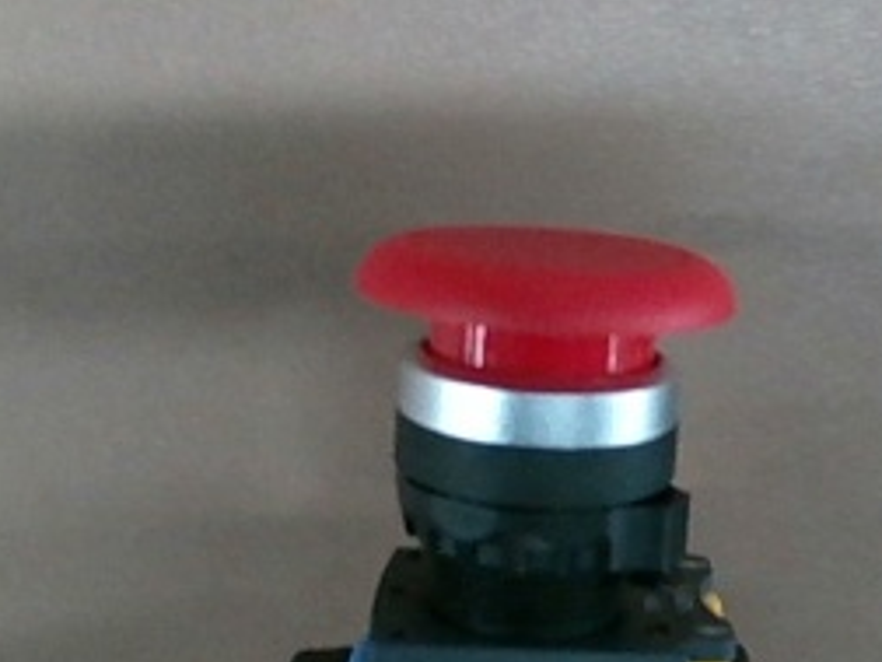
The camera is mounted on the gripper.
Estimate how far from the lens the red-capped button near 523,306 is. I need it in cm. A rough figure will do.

Around 13 centimetres.

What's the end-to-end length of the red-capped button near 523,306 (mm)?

Around 35 millimetres.

